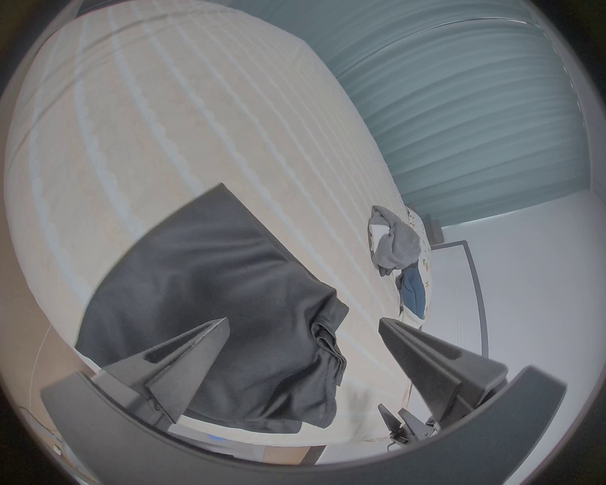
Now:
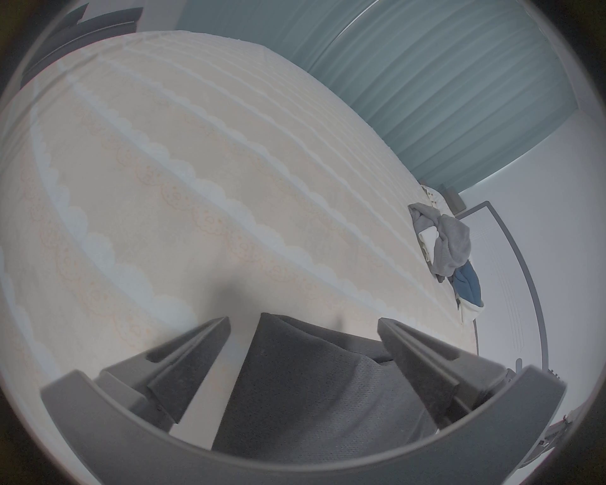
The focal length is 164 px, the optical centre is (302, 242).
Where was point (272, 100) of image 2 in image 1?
[281, 92]
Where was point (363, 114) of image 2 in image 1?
[374, 129]
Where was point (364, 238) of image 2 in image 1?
[305, 193]
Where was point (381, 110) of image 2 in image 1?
[392, 130]
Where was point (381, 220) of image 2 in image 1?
[329, 194]
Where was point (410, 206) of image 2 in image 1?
[374, 207]
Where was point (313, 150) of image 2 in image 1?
[293, 132]
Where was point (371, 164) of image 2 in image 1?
[348, 161]
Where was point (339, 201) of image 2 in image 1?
[296, 165]
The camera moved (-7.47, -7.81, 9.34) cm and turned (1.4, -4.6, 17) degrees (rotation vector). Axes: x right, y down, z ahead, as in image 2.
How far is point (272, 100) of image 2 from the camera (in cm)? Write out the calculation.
In image 1: (281, 92)
Lens distortion: too large to triangulate
Depth by eye ≈ 22.9 cm
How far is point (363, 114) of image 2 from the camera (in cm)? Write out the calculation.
In image 1: (374, 129)
Lens distortion: too large to triangulate
Depth by eye ≈ 102.1 cm
